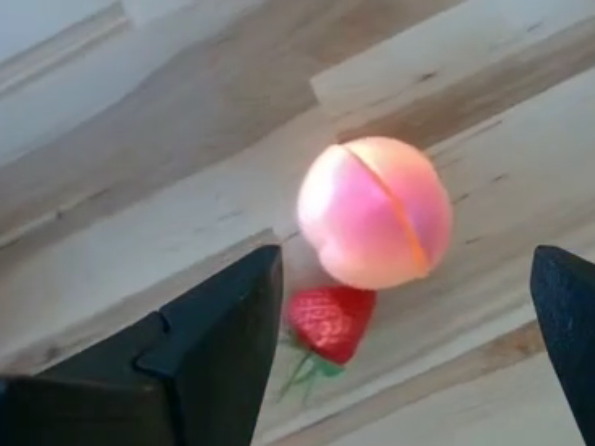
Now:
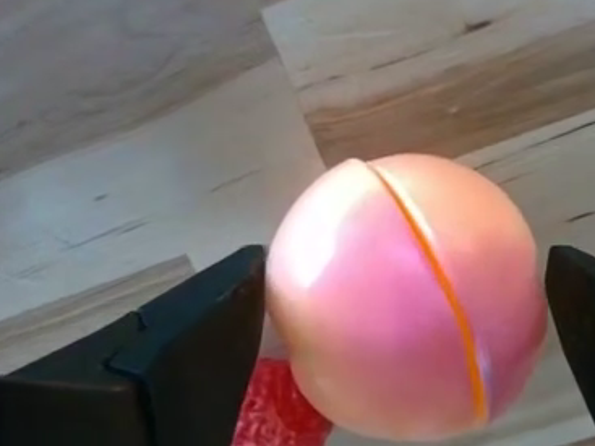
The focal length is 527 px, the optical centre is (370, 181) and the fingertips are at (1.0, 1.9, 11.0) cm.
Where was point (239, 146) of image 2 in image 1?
[298, 157]
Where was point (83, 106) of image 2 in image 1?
[207, 142]
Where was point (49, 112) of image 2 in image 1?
[186, 149]
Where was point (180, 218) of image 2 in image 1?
[266, 204]
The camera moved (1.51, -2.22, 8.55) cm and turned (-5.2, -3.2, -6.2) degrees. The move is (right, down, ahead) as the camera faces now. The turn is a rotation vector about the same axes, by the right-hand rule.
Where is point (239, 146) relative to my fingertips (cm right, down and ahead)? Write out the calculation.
In image 1: (298, 157)
Lens distortion: small
Corrected for the turn = (298, 157) rotated by (5.2, 3.2, 6.2) degrees = (333, 103)
Disparity in x = 333 - 239 = 94 px
Pixels from centre = 333 - 370 = -37 px
Depth = (focal length * move right - pixels from centre * move ahead) / disparity = (527 * 1.51 - (-37) * 8.55) / 94 = (795.77 - (-316.35)) / 94 = 1112.12 / 94 = 11.8 cm
Right of the camera = (x - centre x) * depth / focal length = (239 - 370) * 11.8 / 527 = -2.9 cm
Down from the camera = (y - centre y) * depth / focal length = (146 - 181) * 11.8 / 527 = -0.8 cm
Offset = (right, down, depth) - fingertips = (-2.9, -0.8, 11.8) - (1.0, 1.9, 11.0) = (-3.9, -2.7, 0.8) cm
Between the fingers? no
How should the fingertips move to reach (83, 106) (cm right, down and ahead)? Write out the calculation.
In image 1: (207, 142)
Lens distortion: small
Corrected for the turn = (207, 142) rotated by (5.2, 3.2, 6.2) degrees = (245, 79)
Disparity in x = 245 - 83 = 162 px
Pixels from centre = 245 - 370 = -125 px
Depth = (focal length * move right - pixels from centre * move ahead) / disparity = (527 * 1.51 - (-125) * 8.55) / 162 = (795.77 - (-1068.75)) / 162 = 1864.52 / 162 = 11.5 cm
Right of the camera = (x - centre x) * depth / focal length = (83 - 370) * 11.5 / 527 = -6.3 cm
Down from the camera = (y - centre y) * depth / focal length = (106 - 181) * 11.5 / 527 = -1.6 cm
Offset = (right, down, depth) - fingertips = (-6.3, -1.6, 11.5) - (1.0, 1.9, 11.0) = (-7.3, -3.5, 0.5) cm
Between the fingers? no
